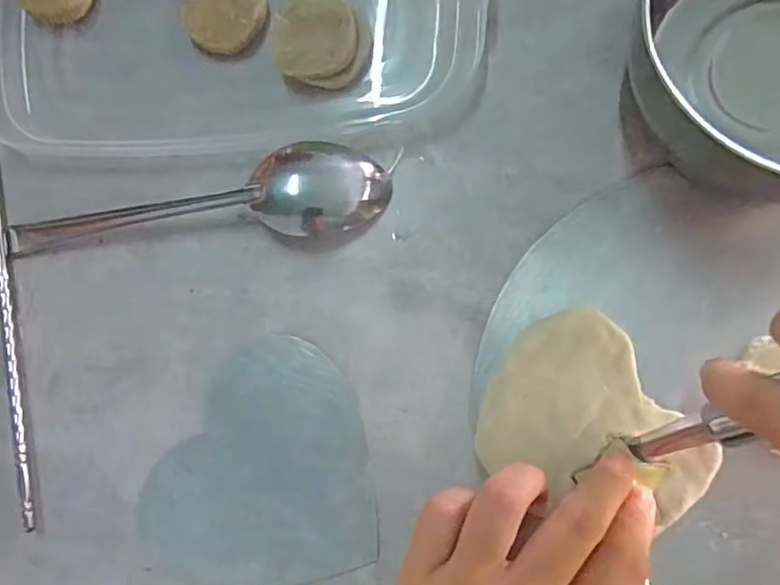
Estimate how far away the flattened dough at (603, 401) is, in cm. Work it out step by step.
Edges: (497, 366), (714, 479)
Actual size ≈ 9.6 cm
Size in pixels = √((714 - 497)² + (479 - 366)²) = 245 px
Focal length ≈ 580 px
Distance = focal length × actual size / size in pixels = 580 × 9.6 / 245 = 22.7 cm
